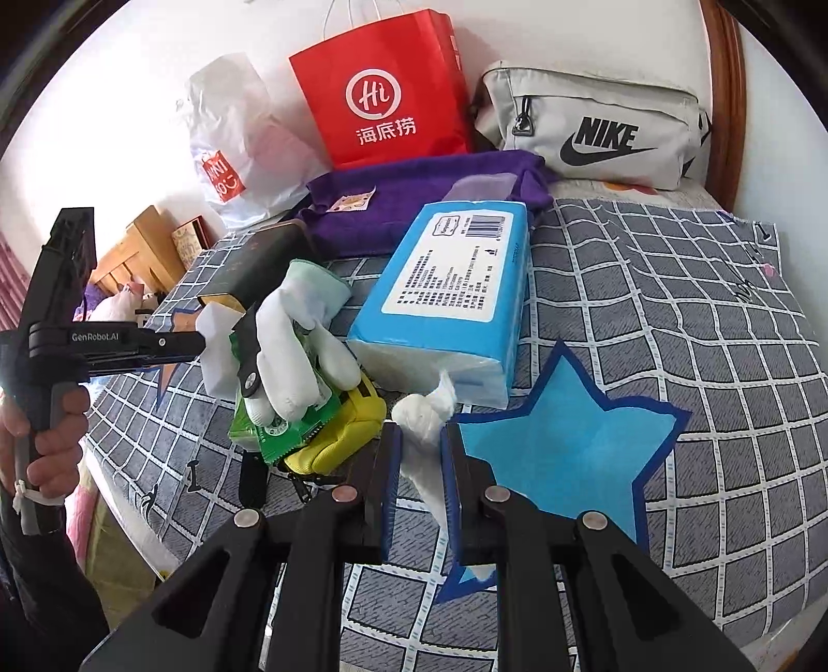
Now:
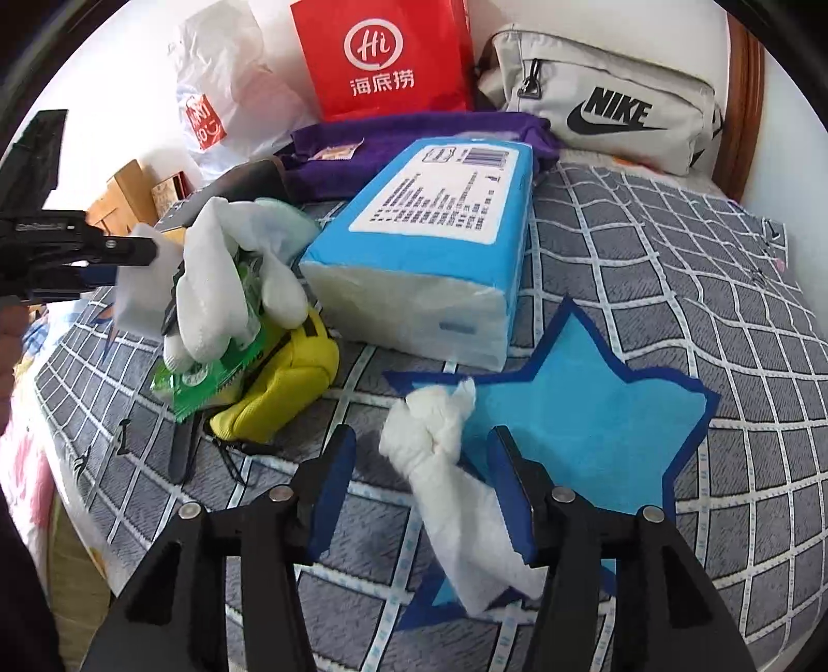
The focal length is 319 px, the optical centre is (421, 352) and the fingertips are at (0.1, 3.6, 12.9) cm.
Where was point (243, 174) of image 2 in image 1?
[274, 240]
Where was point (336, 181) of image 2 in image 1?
[356, 237]
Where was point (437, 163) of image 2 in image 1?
[445, 237]
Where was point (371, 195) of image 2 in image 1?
[395, 274]
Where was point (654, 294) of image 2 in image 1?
[634, 330]
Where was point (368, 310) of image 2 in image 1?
[402, 372]
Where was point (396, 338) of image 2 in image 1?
[423, 389]
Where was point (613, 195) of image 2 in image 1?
[603, 231]
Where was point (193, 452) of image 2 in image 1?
[264, 485]
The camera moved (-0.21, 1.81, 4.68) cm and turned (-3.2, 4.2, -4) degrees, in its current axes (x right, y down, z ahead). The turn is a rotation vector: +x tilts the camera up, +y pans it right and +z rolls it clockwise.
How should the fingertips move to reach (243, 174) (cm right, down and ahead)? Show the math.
Match in image 1: (274, 240)
Lens distortion: too large to triangulate
Depth ≈ 22.0 cm
Right of the camera ≈ -15.9 cm
Down from the camera ≈ -15.9 cm
From the fingertips = (right, down, depth) − fingertips = (-15.9, -15.9, 22.0) − (0.1, 3.6, 12.9) = (-16.0, -19.5, 9.1) cm
Between the fingers? no
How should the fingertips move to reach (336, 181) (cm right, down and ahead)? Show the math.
Match in image 1: (356, 237)
Lens distortion: too large to triangulate
Depth ≈ 25.0 cm
Right of the camera ≈ -7.7 cm
Down from the camera ≈ -15.4 cm
From the fingertips = (right, down, depth) − fingertips = (-7.7, -15.4, 25.0) − (0.1, 3.6, 12.9) = (-7.8, -19.0, 12.1) cm
Between the fingers? no
